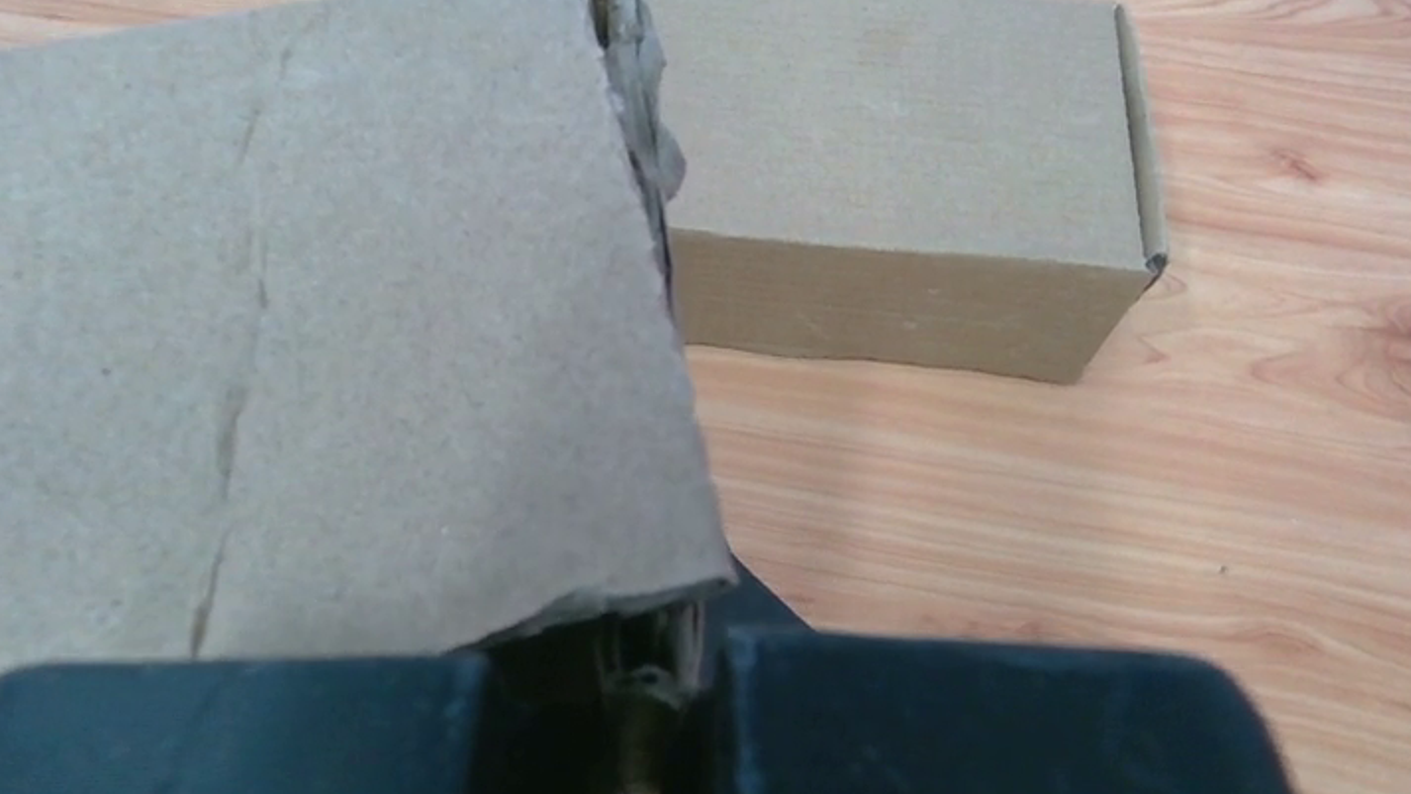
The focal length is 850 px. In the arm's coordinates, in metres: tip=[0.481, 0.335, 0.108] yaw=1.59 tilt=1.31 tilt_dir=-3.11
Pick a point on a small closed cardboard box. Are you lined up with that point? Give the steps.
Small closed cardboard box: at (889, 159)
Where the gripper would land if lowered vertically: (606, 513)
Offset right in the picture ≈ 0.070 m
Offset up in the picture ≈ 0.108 m
Picture right, in the arm's axes = (cos(yaw), sin(yaw)) = (cos(1.59), sin(1.59)) = (-0.019, 1.000)
Picture up, in the arm's axes = (-sin(yaw), cos(yaw)) = (-1.000, -0.019)
Move = offset right × picture right + offset up × picture up = 0.070 × (-0.019, 1.000) + 0.108 × (-1.000, -0.019) = (-0.109, 0.068) m
Goal = tip + move = (0.481, 0.335) + (-0.109, 0.068) = (0.372, 0.403) m
Distance to move = √((-0.109)² + 0.068²) = 0.128 m
Lined up (within 0.02 m)? 0.128 ≥ 0.02, so no
